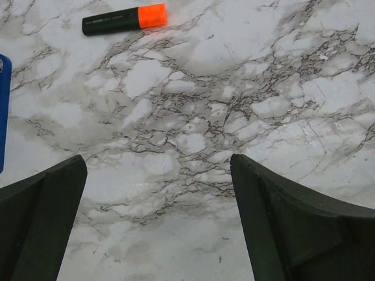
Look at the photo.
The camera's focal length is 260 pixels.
Query: To pick up the orange cap at pixel (x=152, y=15), how wide is it across? Reply in plain English.
Result: 3.2 centimetres or so.
Query: i need the depth for the orange cap at pixel (x=152, y=15)
Reply in plain English.
Result: Estimated at 29.9 centimetres.
